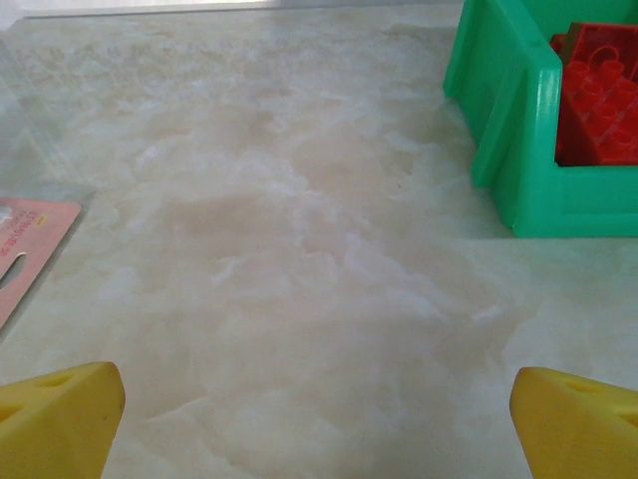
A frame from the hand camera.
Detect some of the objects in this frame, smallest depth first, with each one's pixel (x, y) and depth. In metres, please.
1. red toy brick: [598, 120], 0.171 m
2. green plastic bin: [503, 73], 0.189 m
3. clear plastic package: [43, 198], 0.220 m

